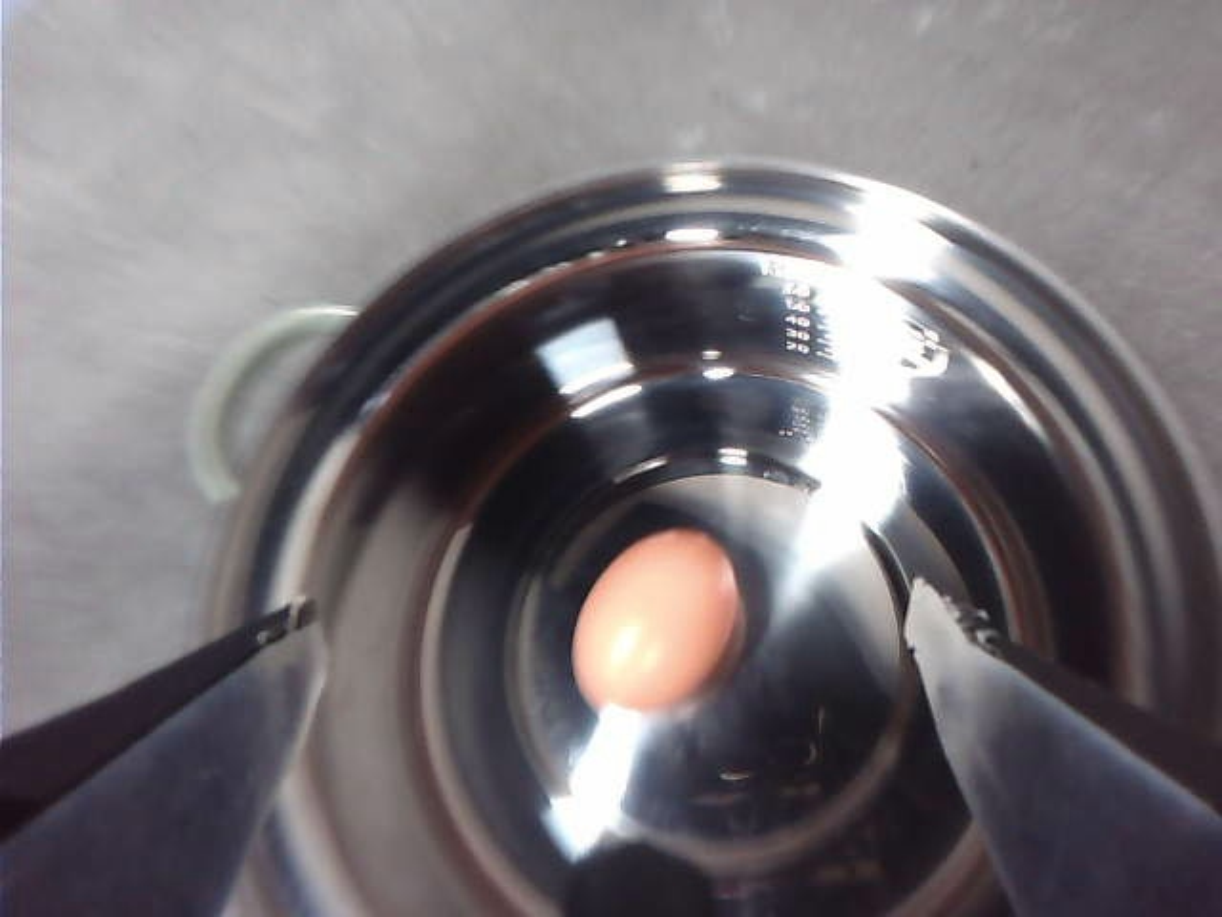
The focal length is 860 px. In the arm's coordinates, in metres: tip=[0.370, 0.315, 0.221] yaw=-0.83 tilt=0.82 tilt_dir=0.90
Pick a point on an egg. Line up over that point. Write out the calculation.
Egg: pixel (659, 619)
Going straight down, the gripper lands at: (702, 745)
Gap right in the picture ≈ -0.008 m
Gap up in the picture ≈ 0.028 m
Picture right, in the arm's axes = (cos(yaw), sin(yaw)) = (cos(-0.83), sin(-0.83)) = (0.675, -0.738)
Picture up, in the arm's axes = (-sin(yaw), cos(yaw)) = (0.738, 0.675)
Move = gap right × picture right + gap up × picture up = -0.008 × (0.675, -0.738) + 0.028 × (0.738, 0.675) = (0.015, 0.025) m
Target = tip + move = (0.370, 0.315) + (0.015, 0.025) = (0.385, 0.340) m
Length of the move = √(0.015² + 0.025²) = 0.029 m
Already lined up (within 0.02 m)? 0.029 ≥ 0.02, so no
